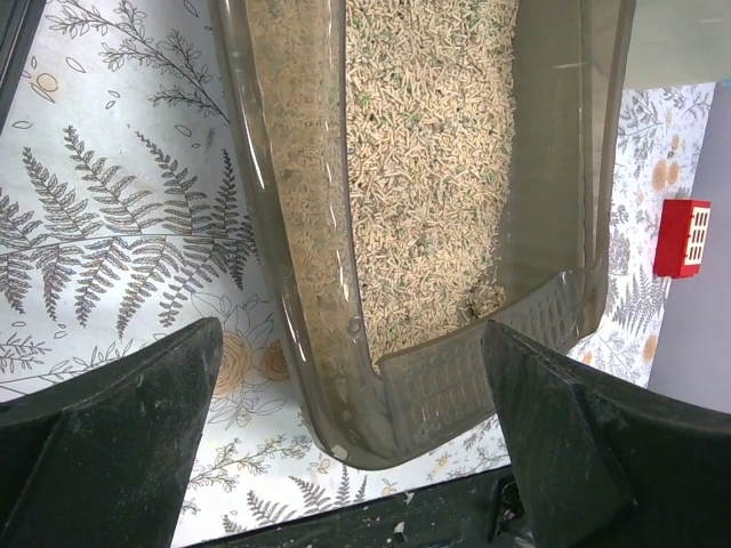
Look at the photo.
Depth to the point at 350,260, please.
19.5 centimeters
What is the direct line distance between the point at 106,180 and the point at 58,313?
6.6 centimeters
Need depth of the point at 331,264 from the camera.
19.4 centimeters
